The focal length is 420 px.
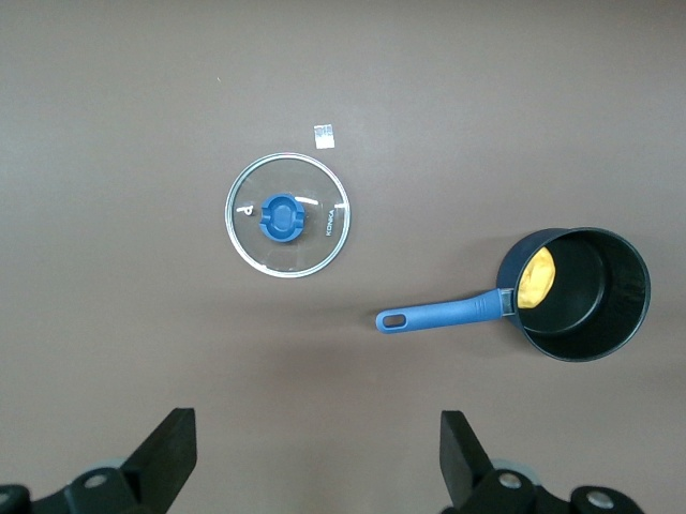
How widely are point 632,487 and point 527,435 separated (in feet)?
0.61

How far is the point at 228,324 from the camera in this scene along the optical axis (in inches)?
23.56

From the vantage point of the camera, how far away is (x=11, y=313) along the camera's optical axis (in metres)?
0.59

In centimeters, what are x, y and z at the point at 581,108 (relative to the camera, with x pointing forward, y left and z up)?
(56.0, -32.0, 20.8)

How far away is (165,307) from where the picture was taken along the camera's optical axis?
595 millimetres

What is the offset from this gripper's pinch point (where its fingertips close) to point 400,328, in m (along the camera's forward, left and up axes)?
(0.330, -0.074, -0.017)

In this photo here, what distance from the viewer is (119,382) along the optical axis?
0.61 m

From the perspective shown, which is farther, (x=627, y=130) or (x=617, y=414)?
(x=617, y=414)

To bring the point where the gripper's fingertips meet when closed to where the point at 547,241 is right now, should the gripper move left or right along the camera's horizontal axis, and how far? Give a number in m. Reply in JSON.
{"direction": "right", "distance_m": 0.254}

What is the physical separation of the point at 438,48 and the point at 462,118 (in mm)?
96

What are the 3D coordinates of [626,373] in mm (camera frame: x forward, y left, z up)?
(608, -414, -165)

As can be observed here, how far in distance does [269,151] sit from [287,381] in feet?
1.08

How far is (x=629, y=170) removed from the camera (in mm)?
570

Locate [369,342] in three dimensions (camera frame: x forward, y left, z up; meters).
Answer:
(0.602, -0.033, -0.116)

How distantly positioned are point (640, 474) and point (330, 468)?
471 mm

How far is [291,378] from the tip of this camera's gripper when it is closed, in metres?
0.46

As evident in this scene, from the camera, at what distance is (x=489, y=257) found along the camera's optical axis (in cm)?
58.5

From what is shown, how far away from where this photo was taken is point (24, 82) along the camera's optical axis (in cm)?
55.4

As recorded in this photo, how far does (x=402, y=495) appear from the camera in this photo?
0.63 m

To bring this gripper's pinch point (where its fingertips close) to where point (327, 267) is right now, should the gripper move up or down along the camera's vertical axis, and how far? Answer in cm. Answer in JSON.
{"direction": "up", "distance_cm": 5.4}

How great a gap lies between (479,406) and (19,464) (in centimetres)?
69.7

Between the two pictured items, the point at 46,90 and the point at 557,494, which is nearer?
the point at 46,90

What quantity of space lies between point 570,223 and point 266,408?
20.20 inches

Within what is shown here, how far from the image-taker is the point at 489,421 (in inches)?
24.29
